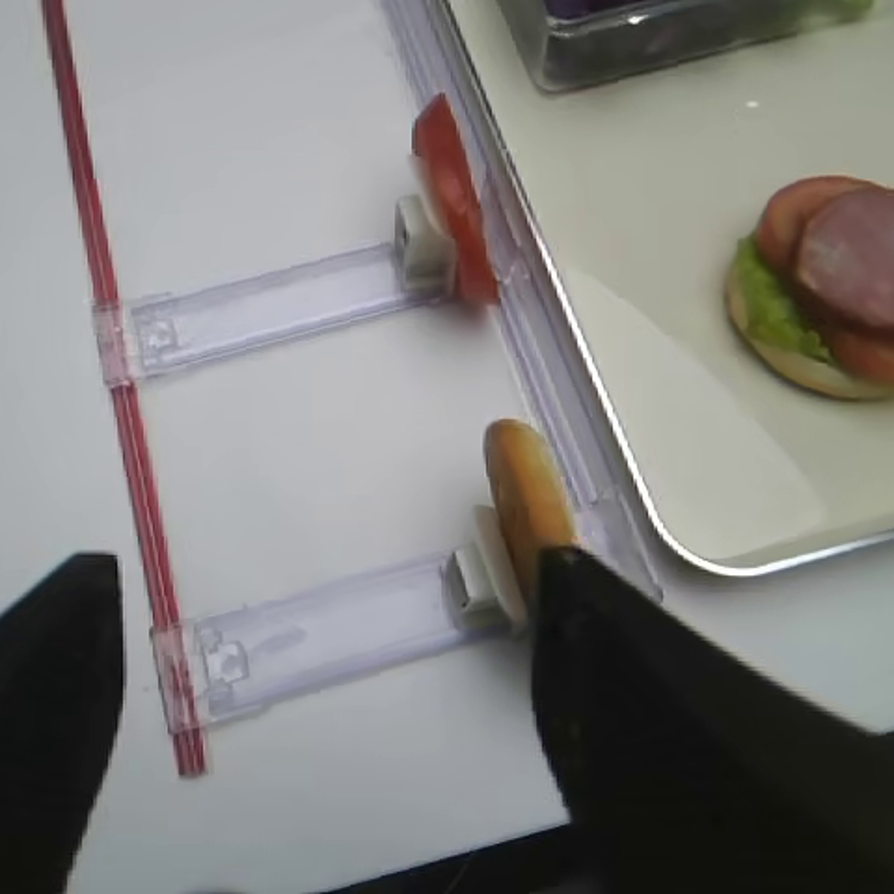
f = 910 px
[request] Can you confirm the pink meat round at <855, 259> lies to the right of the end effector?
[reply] Yep
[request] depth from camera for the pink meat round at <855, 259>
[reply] ~0.345 m
